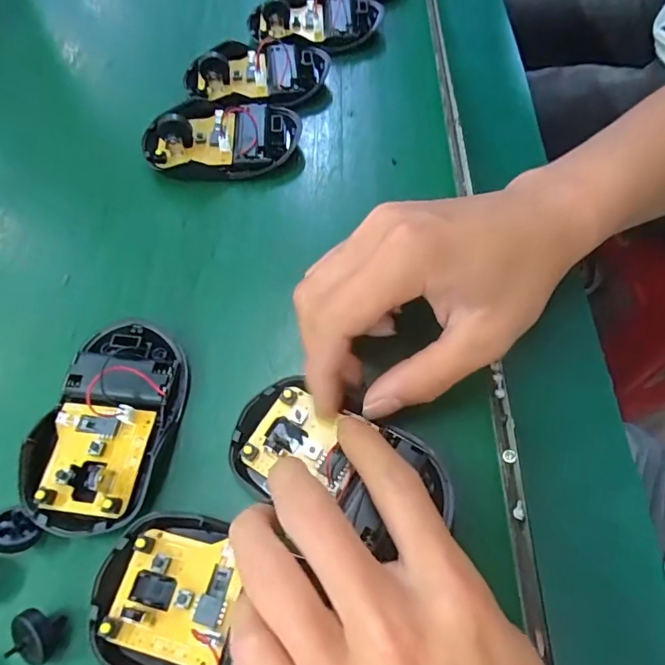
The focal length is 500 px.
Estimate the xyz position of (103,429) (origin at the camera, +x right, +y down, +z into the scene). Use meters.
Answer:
(-0.103, 0.044, 0.225)

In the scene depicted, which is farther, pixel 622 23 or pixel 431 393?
pixel 622 23

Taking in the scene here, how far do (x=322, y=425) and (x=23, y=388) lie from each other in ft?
0.511

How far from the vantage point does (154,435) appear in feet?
0.736

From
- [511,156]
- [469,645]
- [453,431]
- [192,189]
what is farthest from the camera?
[511,156]

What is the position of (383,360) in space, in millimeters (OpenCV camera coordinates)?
(26, 14, 257)

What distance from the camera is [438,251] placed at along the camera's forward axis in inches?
7.48

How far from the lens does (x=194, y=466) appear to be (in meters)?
0.225

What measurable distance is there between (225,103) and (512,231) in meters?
0.220

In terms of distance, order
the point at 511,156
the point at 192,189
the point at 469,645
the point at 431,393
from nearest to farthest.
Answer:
the point at 469,645, the point at 431,393, the point at 192,189, the point at 511,156

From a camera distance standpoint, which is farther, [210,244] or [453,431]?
[210,244]

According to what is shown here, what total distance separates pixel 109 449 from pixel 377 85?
289 millimetres

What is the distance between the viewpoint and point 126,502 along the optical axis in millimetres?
212

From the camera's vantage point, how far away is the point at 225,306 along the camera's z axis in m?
0.269

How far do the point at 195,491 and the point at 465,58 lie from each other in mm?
362

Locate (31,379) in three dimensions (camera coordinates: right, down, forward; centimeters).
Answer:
(-15.4, 2.4, 25.6)

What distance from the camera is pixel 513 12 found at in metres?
0.661

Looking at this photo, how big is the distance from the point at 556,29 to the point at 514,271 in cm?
64.8

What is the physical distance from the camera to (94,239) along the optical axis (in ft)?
0.969

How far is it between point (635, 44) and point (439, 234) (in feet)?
2.289

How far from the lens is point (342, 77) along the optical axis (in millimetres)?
354

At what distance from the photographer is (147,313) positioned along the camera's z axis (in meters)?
0.268

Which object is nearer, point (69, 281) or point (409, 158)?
point (69, 281)
